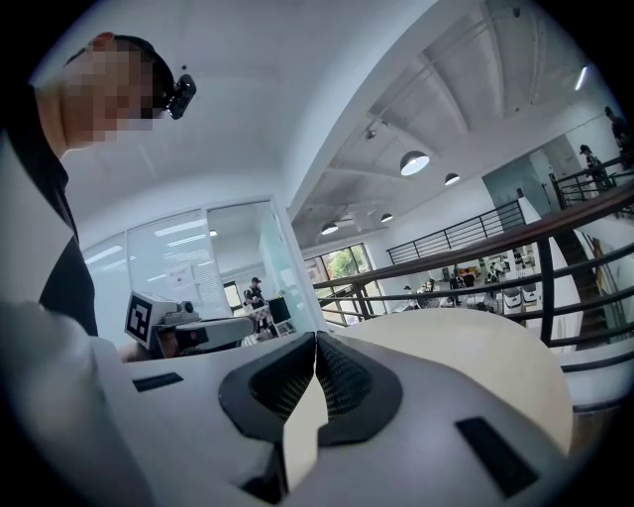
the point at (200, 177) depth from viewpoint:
164 cm.
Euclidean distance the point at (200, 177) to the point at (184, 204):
46 cm.
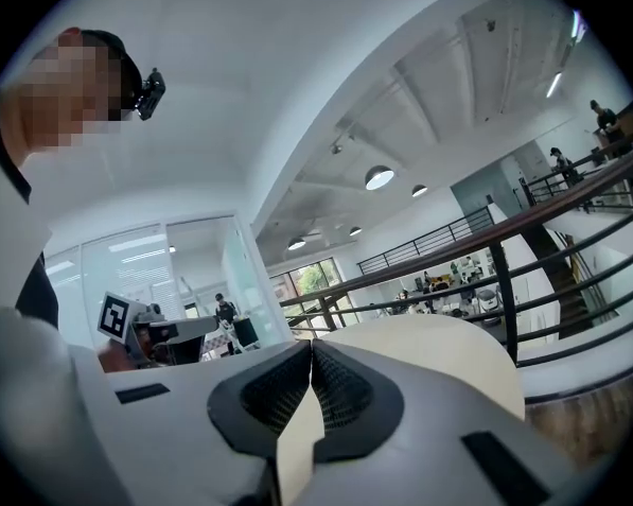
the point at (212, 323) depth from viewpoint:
21 cm.
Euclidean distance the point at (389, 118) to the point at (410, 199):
345 cm.
